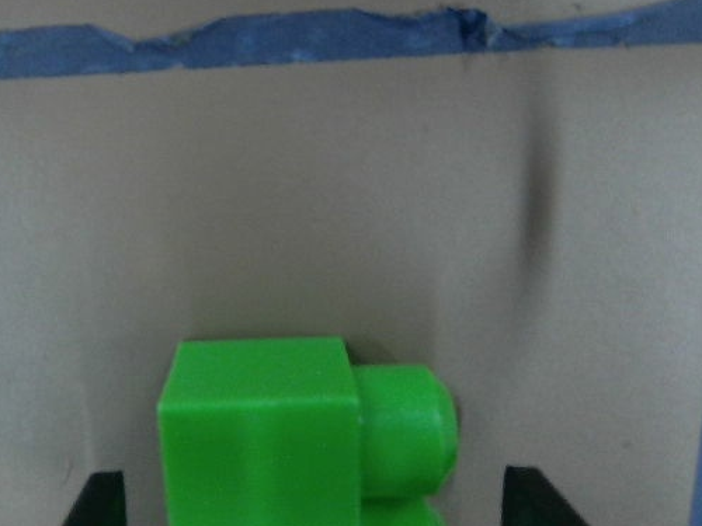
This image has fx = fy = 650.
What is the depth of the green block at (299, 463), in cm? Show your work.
Actual size: about 5.8 cm
Edges: (163, 463), (452, 463)
Apparent size = 452 - 163 = 289 px
Distance = focal length * actual size / apparent size = 650 * 5.8 / 289 = 13.0 cm
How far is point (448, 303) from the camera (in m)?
0.148
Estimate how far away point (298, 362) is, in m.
0.138
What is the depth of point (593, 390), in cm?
15.3
